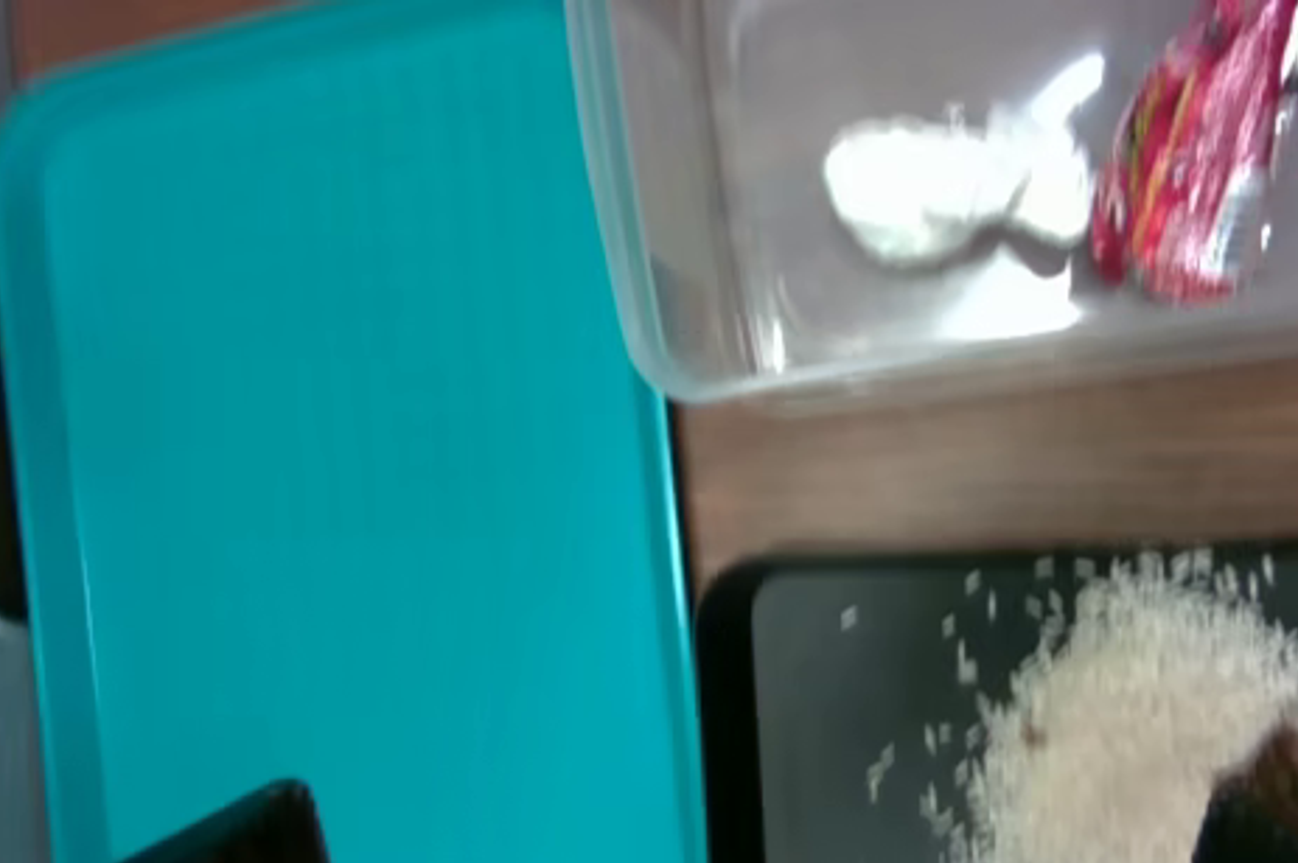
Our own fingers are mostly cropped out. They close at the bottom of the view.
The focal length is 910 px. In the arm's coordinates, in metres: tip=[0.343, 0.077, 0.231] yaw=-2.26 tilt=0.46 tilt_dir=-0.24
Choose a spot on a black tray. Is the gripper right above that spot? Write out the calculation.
Black tray: at (822, 690)
Going straight down, the gripper lands at: (896, 587)
Offset right in the image: about -0.026 m
Offset up in the image: about -0.039 m
Image right, in the arm's axes = (cos(yaw), sin(yaw)) = (cos(-2.26), sin(-2.26)) = (-0.636, -0.772)
Image up, in the arm's axes = (-sin(yaw), cos(yaw)) = (0.772, -0.636)
Move = offset right * image right + offset up * image up = -0.026 * (-0.636, -0.772) + (-0.039) * (0.772, -0.636) = (-0.014, 0.045) m
New position = tip + move = (0.343, 0.077) + (-0.014, 0.045) = (0.329, 0.122) m
Length of the move = sqrt((-0.014)^2 + 0.045^2) = 0.047 m
Lined up (within 0.02 m)? 0.047 >= 0.02, so no
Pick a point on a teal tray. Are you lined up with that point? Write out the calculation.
Teal tray: at (343, 421)
Going straight down, the gripper lands at: (896, 587)
Offset right in the image: about -0.229 m
Offset up in the image: about 0.061 m
Image right, in the arm's axes = (cos(yaw), sin(yaw)) = (cos(-2.26), sin(-2.26)) = (-0.636, -0.772)
Image up, in the arm's axes = (-sin(yaw), cos(yaw)) = (0.772, -0.636)
Move = offset right * image right + offset up * image up = -0.229 * (-0.636, -0.772) + 0.061 * (0.772, -0.636) = (0.193, 0.138) m
New position = tip + move = (0.343, 0.077) + (0.193, 0.138) = (0.536, 0.215) m
Length of the move = sqrt(0.193^2 + 0.138^2) = 0.237 m
Lined up (within 0.02 m)? 0.237 >= 0.02, so no
